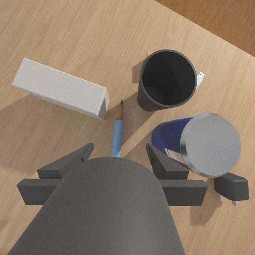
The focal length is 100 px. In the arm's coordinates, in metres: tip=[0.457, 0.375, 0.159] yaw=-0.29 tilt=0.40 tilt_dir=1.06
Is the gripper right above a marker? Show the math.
Marker: pixel (118, 133)
Going straight down, the gripper lands at: (119, 141)
Error right in the image ≈ -0.003 m
Error up in the image ≈ 0.016 m
Image right, in the arm's axes = (cos(yaw), sin(yaw)) = (cos(-0.29), sin(-0.29)) = (0.958, -0.286)
Image up, in the arm's axes = (-sin(yaw), cos(yaw)) = (0.286, 0.958)
Move = error right × image right + error up × image up = -0.003 × (0.958, -0.286) + 0.016 × (0.286, 0.958) = (0.002, 0.016) m
Target = tip + move = (0.457, 0.375) + (0.002, 0.016) = (0.459, 0.391) m
Length of the move = √(0.002² + 0.016²) = 0.016 m
Lined up (within 0.02 m)? 0.016 < 0.02, so yes
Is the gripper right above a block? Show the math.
Block: pixel (62, 88)
Going straight down, the gripper lands at: (119, 141)
Error right in the image ≈ -0.081 m
Error up in the image ≈ 0.077 m
Image right, in the arm's axes = (cos(yaw), sin(yaw)) = (cos(-0.29), sin(-0.29)) = (0.958, -0.286)
Image up, in the arm's axes = (-sin(yaw), cos(yaw)) = (0.286, 0.958)
Move = error right × image right + error up × image up = -0.081 × (0.958, -0.286) + 0.077 × (0.286, 0.958) = (-0.056, 0.097) m
Target = tip + move = (0.457, 0.375) + (-0.056, 0.097) = (0.401, 0.472) m
Length of the move = √((-0.056)² + 0.097²) = 0.112 m
Lined up (within 0.02 m)? 0.112 ≥ 0.02, so no
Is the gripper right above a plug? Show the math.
Plug: pixel (231, 188)
Going straight down, the gripper lands at: (119, 141)
Error right in the image ≈ 0.206 m
Error up in the image ≈ -0.084 m
Image right, in the arm's axes = (cos(yaw), sin(yaw)) = (cos(-0.29), sin(-0.29)) = (0.958, -0.286)
Image up, in the arm's axes = (-sin(yaw), cos(yaw)) = (0.286, 0.958)
Move = error right × image right + error up × image up = 0.206 × (0.958, -0.286) + (-0.084) × (0.286, 0.958) = (0.173, -0.139) m
Target = tip + move = (0.457, 0.375) + (0.173, -0.139) = (0.630, 0.236) m
Length of the move = √(0.173² + (-0.139)²) = 0.222 m
Lined up (within 0.02 m)? 0.222 ≥ 0.02, so no
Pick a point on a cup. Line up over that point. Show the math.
Cup: pixel (166, 80)
Going straight down, the gripper lands at: (119, 141)
Error right in the image ≈ 0.085 m
Error up in the image ≈ 0.113 m
Image right, in the arm's axes = (cos(yaw), sin(yaw)) = (cos(-0.29), sin(-0.29)) = (0.958, -0.286)
Image up, in the arm's axes = (-sin(yaw), cos(yaw)) = (0.286, 0.958)
Move = error right × image right + error up × image up = 0.085 × (0.958, -0.286) + 0.113 × (0.286, 0.958) = (0.114, 0.084) m
Target = tip + move = (0.457, 0.375) + (0.114, 0.084) = (0.571, 0.459) m
Length of the move = √(0.114² + 0.084²) = 0.142 m
Lined up to begin with (within 0.02 m)? 0.142 ≥ 0.02, so no
